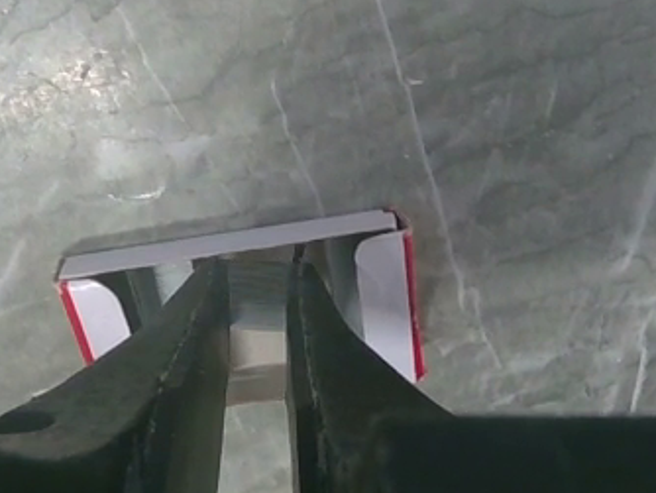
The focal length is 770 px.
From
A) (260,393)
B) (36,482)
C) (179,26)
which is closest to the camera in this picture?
(36,482)

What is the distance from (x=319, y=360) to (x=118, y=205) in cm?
7.2

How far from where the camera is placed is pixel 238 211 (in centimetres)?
15.3

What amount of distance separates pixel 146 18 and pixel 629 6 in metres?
0.086

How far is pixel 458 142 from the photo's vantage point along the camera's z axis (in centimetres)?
14.8

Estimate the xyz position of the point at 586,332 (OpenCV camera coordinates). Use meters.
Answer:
(0.057, 0.019, 0.175)

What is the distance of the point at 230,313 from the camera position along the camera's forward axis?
15.1cm

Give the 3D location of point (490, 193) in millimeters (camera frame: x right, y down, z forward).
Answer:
(32, -11, 155)

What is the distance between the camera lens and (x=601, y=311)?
172 mm

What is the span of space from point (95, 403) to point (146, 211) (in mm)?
75

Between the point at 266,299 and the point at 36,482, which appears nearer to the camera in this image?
the point at 36,482

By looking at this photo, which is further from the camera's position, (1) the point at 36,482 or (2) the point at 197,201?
(2) the point at 197,201

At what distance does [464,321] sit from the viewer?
17.1 cm

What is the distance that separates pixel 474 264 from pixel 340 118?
44mm

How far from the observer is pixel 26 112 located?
139mm

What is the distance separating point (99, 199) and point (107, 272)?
1.4 cm

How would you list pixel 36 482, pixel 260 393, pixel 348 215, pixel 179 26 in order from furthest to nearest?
pixel 260 393 > pixel 348 215 > pixel 179 26 > pixel 36 482

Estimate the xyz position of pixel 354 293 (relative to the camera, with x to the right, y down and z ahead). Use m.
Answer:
(0.005, 0.009, 0.155)

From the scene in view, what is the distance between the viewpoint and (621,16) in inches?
5.42

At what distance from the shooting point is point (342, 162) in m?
0.149

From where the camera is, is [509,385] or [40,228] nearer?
[40,228]

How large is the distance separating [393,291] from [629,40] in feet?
0.209

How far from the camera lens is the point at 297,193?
5.97 inches
